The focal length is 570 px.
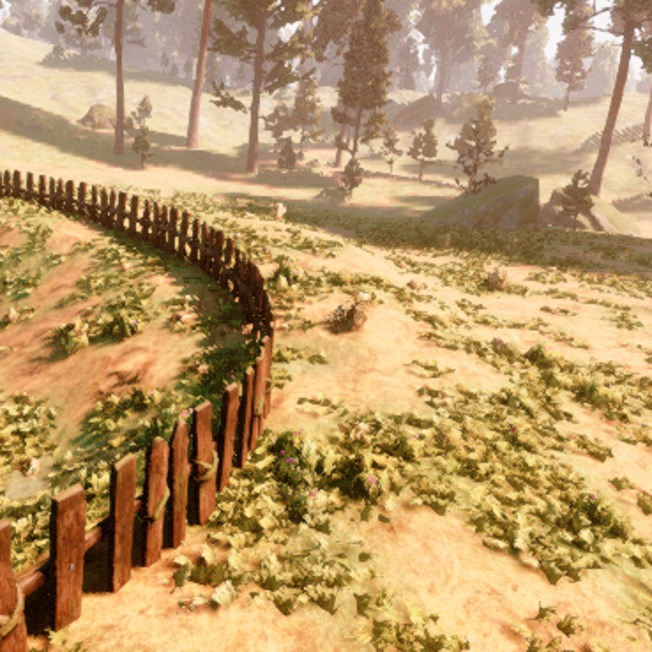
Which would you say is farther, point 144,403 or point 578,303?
point 578,303

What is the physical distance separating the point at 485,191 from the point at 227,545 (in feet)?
114

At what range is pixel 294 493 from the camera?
717 centimetres

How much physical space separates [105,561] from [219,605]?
134 centimetres

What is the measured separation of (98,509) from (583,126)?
8137cm

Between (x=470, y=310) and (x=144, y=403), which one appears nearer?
(x=144, y=403)

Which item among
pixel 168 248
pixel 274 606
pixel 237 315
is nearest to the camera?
pixel 274 606

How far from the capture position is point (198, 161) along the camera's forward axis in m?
53.7

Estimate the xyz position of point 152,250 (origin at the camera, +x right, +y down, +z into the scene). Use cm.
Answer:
(-509, -223, 1586)

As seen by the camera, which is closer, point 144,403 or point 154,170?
point 144,403

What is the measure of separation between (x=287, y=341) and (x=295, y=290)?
7.49ft

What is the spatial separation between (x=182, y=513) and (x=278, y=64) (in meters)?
54.7

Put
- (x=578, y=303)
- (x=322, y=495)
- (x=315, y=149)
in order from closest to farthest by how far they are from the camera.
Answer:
(x=322, y=495)
(x=578, y=303)
(x=315, y=149)

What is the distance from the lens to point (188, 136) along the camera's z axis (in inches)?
2314

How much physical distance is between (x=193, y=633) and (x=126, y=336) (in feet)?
25.6

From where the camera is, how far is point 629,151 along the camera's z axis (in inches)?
2598

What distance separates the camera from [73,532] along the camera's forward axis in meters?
4.60

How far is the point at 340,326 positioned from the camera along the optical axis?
11992 mm

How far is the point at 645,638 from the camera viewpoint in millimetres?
6108

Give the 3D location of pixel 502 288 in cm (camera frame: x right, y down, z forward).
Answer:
(551, -134, 1936)

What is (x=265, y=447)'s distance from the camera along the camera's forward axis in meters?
8.12

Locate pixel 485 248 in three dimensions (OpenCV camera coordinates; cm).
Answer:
(716, -378, 2748)

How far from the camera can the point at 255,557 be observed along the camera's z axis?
6032 millimetres
